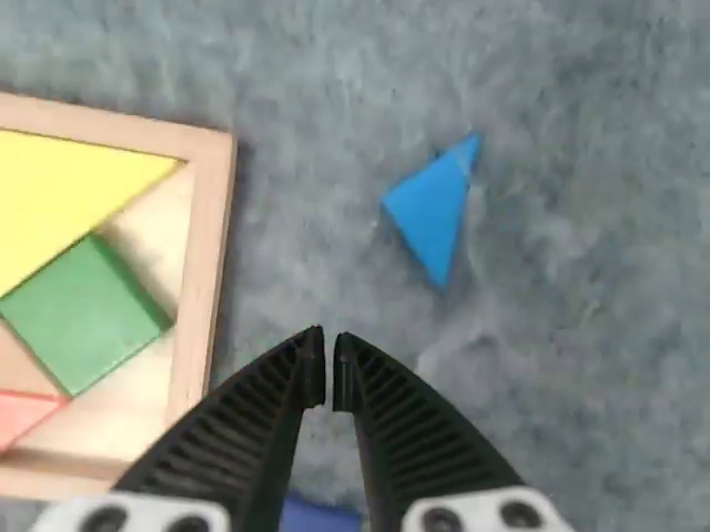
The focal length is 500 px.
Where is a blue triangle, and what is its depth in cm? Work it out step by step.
Position in the image: (433, 207)
Edges: (384, 195), (462, 212)
Size in the image = √((462 - 384)² + (212 - 195)²) = 80 px
Physical size ≈ 2.4 cm
Distance from the camera = focal length · physical size / size in the image = 500 · 2.4 / 80 = 15.0 cm
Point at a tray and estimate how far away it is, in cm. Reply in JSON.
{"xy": [208, 255], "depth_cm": 15.6}
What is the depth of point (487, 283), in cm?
16.5
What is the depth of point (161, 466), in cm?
8.5
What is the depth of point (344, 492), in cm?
17.6
